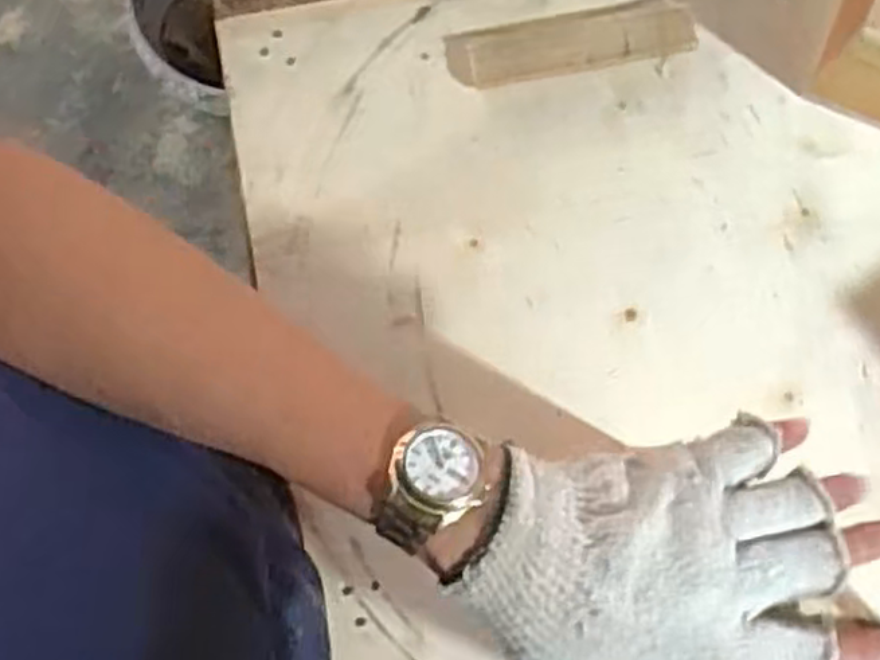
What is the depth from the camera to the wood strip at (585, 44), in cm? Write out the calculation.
Opposite edges: (447, 66), (693, 20)
True span across the line of sight ≈ 16.8 cm
Span in the image = √((693 - 447)² + (66 - 20)²) = 250 px
Focal length ≈ 950 px
Depth = focal length × true span / span in the image = 950 × 16.8 / 250 = 63.8 cm
